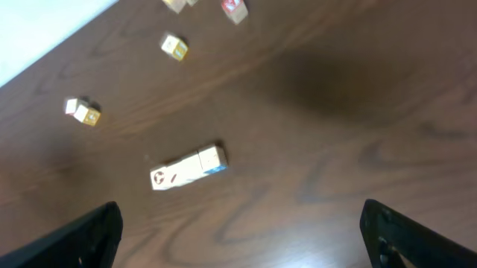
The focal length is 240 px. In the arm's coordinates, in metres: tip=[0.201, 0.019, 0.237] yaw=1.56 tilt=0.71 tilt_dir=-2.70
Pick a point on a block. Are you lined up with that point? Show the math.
Block: pixel (174, 48)
Where the gripper would land if lowered vertically: (303, 194)
Offset right in the picture ~ -0.205 m
Offset up in the picture ~ 0.245 m
Picture right, in the arm's axes = (cos(yaw), sin(yaw)) = (cos(1.56), sin(1.56)) = (0.011, 1.000)
Picture up, in the arm's axes = (-sin(yaw), cos(yaw)) = (-1.000, 0.011)
Move = offset right * picture right + offset up * picture up = -0.205 * (0.011, 1.000) + 0.245 * (-1.000, 0.011) = (-0.247, -0.202) m
Target = tip + move = (0.201, 0.019) + (-0.247, -0.202) = (-0.046, -0.183) m
Distance to move = sqrt((-0.247)**2 + (-0.202)**2) = 0.319 m
Lined up (within 0.02 m)? 0.319 >= 0.02, so no
